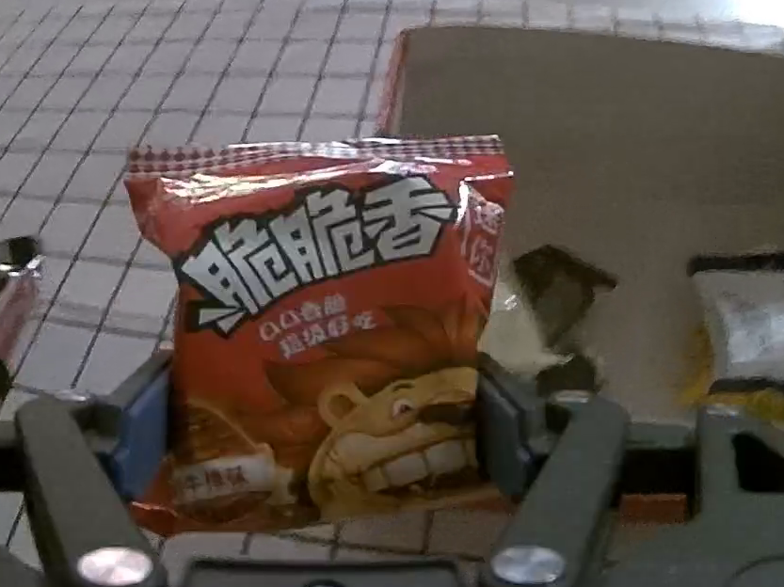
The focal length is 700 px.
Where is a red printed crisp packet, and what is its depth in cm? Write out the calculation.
Pixel: (331, 314)
Edges: (175, 340), (483, 326)
Apparent size = √((483 − 175)² + (340 − 326)²) = 308 px
Real size ≈ 5.9 cm
Distance = focal length × real size / apparent size = 700 × 5.9 / 308 = 13.4 cm
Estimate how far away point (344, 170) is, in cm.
14.4
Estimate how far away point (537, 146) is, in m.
0.385
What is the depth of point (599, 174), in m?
0.387
